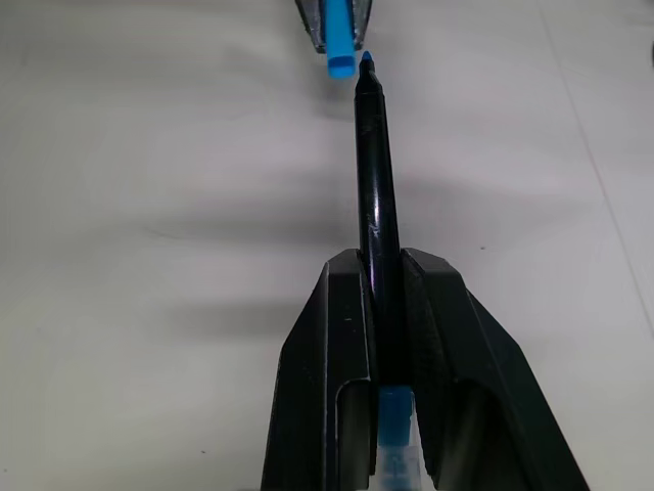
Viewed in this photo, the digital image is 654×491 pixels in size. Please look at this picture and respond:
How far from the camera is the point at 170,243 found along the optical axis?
0.173 meters

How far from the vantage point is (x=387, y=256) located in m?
0.091

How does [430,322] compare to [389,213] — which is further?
[389,213]

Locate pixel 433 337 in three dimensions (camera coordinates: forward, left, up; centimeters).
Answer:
(6.5, -1.8, -1.5)

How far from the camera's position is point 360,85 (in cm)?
11.5

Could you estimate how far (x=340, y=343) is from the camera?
0.208 ft

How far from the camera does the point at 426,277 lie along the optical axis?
74 millimetres

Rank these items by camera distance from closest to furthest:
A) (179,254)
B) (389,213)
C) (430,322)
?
(430,322) < (389,213) < (179,254)

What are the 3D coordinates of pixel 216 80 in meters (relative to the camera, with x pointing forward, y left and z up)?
(0.209, 0.055, 0.086)

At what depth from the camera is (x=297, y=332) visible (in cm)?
6.8

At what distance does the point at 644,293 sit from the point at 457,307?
0.972 feet

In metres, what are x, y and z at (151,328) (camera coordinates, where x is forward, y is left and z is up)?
(0.158, 0.067, -0.033)

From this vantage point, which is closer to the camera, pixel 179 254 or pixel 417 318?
pixel 417 318

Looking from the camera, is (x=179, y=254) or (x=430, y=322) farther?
(x=179, y=254)

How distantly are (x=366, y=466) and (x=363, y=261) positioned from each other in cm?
4.2

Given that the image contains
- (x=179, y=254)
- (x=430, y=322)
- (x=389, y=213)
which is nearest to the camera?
(x=430, y=322)

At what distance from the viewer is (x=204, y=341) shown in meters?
0.162

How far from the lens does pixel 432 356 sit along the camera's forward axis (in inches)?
2.58

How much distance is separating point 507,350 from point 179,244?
0.144 metres

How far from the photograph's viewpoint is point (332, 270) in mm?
81

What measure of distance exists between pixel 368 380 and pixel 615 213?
327mm

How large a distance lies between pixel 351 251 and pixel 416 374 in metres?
0.034
